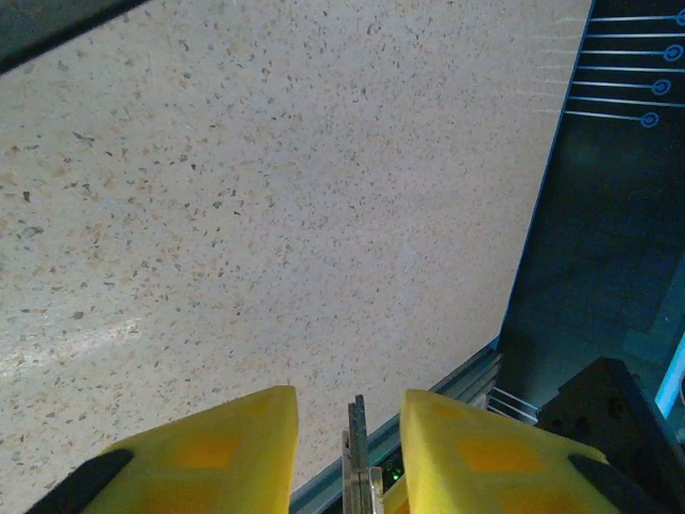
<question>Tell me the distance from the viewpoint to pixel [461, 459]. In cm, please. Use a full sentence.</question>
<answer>Pixel [461, 459] lies at roughly 6.4 centimetres from the camera.</answer>
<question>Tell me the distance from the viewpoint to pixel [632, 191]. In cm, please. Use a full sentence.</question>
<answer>Seen from the camera, pixel [632, 191] lies at a depth of 51.8 centimetres.</answer>
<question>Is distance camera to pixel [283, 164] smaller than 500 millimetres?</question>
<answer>Yep</answer>
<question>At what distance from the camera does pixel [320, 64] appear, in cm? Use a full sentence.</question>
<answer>From the lens, pixel [320, 64] is about 20.9 centimetres away.</answer>
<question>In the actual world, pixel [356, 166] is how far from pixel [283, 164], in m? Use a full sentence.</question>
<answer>The distance from pixel [356, 166] to pixel [283, 164] is 0.059 metres.</answer>
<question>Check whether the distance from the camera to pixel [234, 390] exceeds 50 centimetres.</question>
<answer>Nope</answer>
